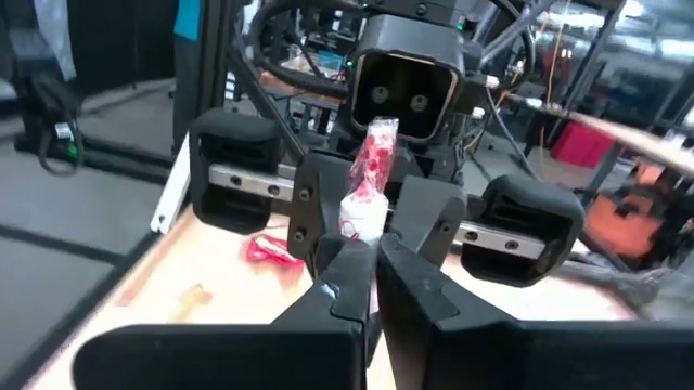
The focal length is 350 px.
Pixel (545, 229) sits 0.17 m from the camera.
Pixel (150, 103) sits 3.24 m from the camera.
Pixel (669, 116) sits 3.64 m from the camera.
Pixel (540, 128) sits 4.14 m from the camera.
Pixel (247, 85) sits 0.49 m from the camera.
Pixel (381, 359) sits 0.37 m from the camera.
